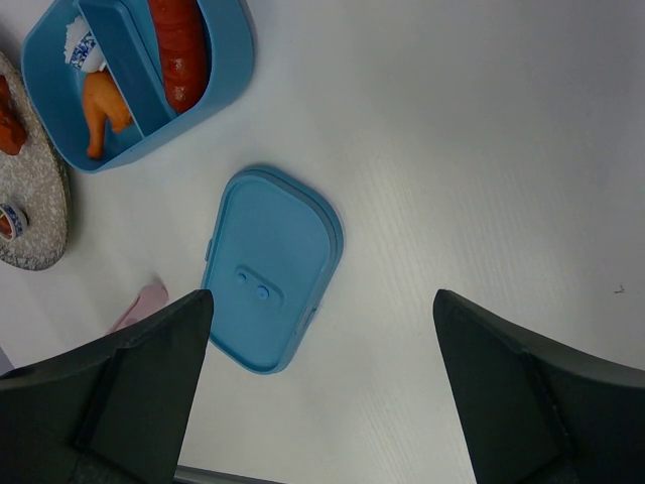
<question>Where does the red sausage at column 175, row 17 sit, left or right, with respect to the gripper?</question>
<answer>left</answer>
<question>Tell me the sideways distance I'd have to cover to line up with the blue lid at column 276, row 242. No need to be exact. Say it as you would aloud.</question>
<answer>three centimetres left</answer>
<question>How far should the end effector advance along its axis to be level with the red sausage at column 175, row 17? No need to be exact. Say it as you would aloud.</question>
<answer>seventeen centimetres</answer>
